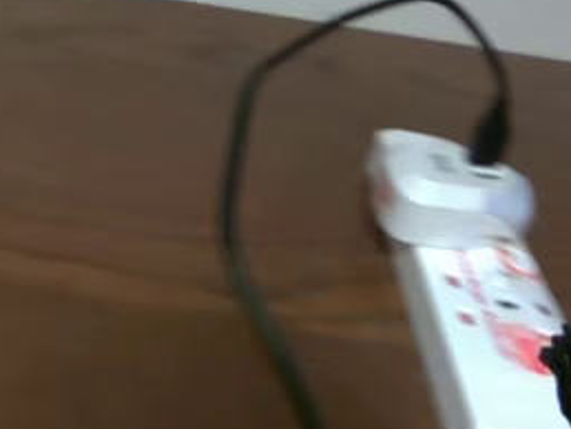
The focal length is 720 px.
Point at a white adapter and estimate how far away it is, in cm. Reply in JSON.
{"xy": [454, 208], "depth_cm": 33.3}
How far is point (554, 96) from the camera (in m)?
0.565
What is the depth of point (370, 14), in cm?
62.2
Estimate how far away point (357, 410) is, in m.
0.290
